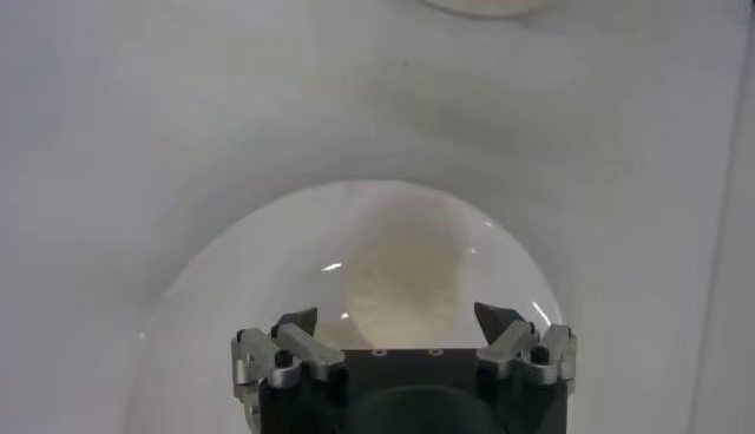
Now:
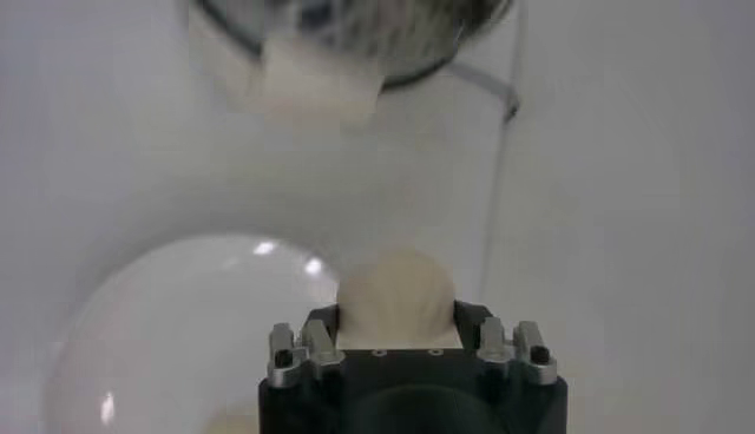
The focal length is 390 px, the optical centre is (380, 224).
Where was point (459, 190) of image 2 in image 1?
[675, 132]
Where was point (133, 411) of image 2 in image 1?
out of view
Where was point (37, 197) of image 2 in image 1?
[100, 145]
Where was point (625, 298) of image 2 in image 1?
out of view
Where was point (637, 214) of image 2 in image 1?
out of view
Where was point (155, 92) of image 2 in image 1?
out of view
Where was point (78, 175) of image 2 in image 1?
[152, 111]
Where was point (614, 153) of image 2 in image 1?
out of view
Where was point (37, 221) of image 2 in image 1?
[101, 179]
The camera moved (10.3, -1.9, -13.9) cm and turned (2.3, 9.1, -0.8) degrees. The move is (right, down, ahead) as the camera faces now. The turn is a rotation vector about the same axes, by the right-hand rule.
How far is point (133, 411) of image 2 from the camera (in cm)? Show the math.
In image 1: out of view, so can't triangulate
Estimated depth ≈ 38.0 cm
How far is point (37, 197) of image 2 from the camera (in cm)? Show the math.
In image 1: (100, 145)
Lens distortion: small
With the camera's turn undone = (100, 145) rotated by (-2.3, -9.1, 0.8) degrees = (-3, 146)
Parallax in y = 146 - 197 = -51 px
Pixels from centre = 146 - 224 = -78 px
Depth = (focal length × move down - pixels from centre × move ahead) / parallax = (390 × (-1.9) - (-78) × (-13.9)) / (-51) = (-741 - 1084.2) / (-51) = -1825.2 / (-51) = 35.8 cm
